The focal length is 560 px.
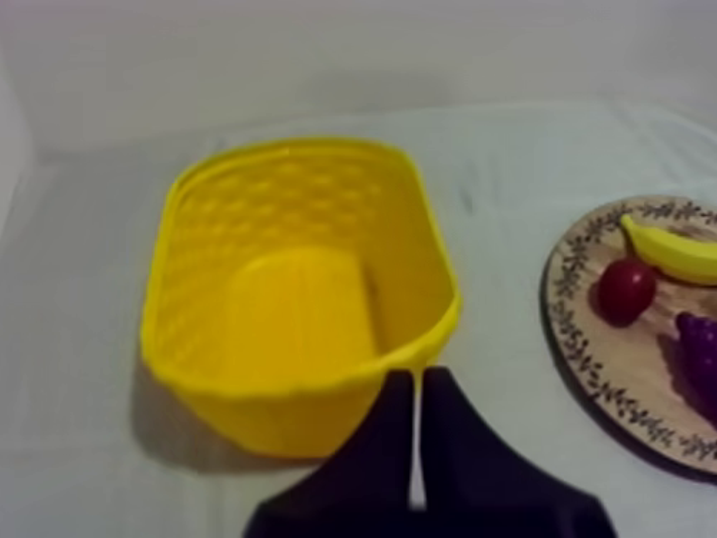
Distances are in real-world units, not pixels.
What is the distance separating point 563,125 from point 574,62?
0.340 feet

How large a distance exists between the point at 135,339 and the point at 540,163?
461 millimetres

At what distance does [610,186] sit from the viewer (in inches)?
22.16

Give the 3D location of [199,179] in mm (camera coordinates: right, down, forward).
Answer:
(-127, -71, 427)

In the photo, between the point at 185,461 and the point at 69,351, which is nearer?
the point at 185,461

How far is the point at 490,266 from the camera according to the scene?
490 mm

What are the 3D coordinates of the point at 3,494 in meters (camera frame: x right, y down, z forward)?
(-0.285, 0.175, 0.346)

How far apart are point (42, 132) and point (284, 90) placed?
1.098 feet

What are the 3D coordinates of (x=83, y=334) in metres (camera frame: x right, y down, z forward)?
(-0.249, 0.058, 0.455)

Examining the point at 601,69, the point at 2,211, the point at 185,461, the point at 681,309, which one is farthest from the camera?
the point at 601,69

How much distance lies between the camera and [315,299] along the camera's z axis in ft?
1.539

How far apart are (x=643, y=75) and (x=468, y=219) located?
0.412 m

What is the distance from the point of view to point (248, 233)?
1.585 feet

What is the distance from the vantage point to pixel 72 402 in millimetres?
405

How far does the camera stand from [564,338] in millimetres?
416

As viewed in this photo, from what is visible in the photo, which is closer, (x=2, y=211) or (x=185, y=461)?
(x=185, y=461)

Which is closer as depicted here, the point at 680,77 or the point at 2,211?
the point at 2,211

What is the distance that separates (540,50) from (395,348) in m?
0.464

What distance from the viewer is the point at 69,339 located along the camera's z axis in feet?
1.480

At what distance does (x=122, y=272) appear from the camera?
0.505 meters

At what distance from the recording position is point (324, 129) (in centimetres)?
66.3

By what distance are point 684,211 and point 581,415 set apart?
0.943 feet

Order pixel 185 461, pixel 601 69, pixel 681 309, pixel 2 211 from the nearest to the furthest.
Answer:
pixel 185 461 < pixel 681 309 < pixel 2 211 < pixel 601 69
